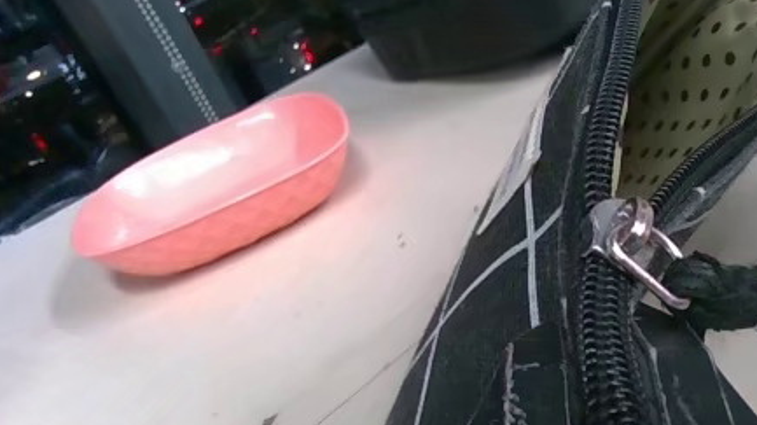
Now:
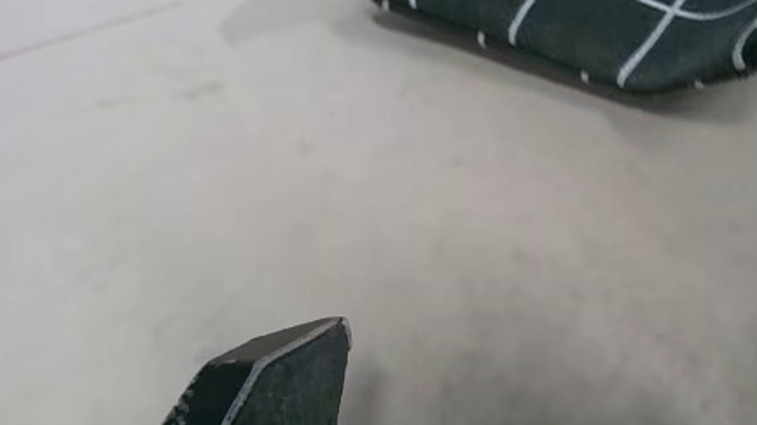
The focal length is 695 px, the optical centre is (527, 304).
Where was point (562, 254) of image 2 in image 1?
out of view
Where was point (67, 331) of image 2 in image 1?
out of view
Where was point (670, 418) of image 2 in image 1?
out of view
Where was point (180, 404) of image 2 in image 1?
on the gripper
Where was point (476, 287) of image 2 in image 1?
out of view
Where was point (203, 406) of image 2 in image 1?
on the gripper
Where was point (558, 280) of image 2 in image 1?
out of view
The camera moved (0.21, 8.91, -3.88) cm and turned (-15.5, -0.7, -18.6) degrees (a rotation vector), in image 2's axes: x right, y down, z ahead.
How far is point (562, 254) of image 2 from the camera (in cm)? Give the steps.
In image 1: out of view, so can't triangulate
Estimated depth ≈ 13.9 cm
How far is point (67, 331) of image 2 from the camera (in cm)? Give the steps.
In image 1: out of view, so can't triangulate
Estimated depth ≈ 13.3 cm
